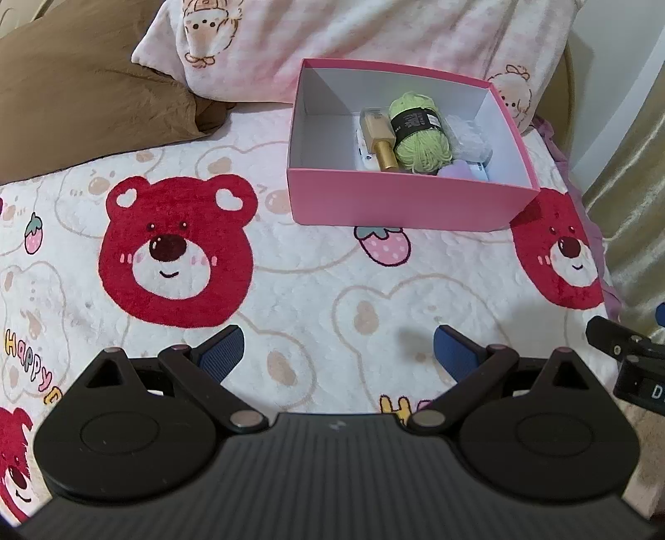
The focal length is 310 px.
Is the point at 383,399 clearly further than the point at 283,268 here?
No

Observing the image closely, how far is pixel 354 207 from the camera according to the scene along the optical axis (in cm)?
34.4

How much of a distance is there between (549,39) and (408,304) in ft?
1.603

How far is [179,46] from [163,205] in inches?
9.16

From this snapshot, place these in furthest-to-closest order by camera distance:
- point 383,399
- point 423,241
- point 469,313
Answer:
1. point 423,241
2. point 469,313
3. point 383,399

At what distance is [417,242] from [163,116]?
40.3cm

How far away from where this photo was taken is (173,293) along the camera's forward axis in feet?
1.094

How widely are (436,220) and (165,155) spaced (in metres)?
0.403

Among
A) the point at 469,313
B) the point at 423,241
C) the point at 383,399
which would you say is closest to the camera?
the point at 383,399

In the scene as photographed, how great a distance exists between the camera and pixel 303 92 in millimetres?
389

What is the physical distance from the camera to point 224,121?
1.456ft

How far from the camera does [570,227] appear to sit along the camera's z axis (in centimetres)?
40.0

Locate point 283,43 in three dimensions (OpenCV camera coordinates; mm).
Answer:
(-75, -298, 348)

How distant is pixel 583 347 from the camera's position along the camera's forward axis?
0.330 m

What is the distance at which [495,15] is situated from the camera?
30.4 cm

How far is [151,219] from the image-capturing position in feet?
1.208

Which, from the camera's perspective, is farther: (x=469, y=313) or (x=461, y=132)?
(x=461, y=132)

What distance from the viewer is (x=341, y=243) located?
37.7 centimetres

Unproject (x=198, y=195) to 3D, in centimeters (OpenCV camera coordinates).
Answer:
(-18.8, -8.8, 38.7)

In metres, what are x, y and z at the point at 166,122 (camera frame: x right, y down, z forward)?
(-0.253, -0.205, 0.378)

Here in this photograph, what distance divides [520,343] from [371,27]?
0.467m

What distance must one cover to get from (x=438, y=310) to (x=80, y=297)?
466mm

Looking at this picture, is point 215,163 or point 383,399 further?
point 215,163
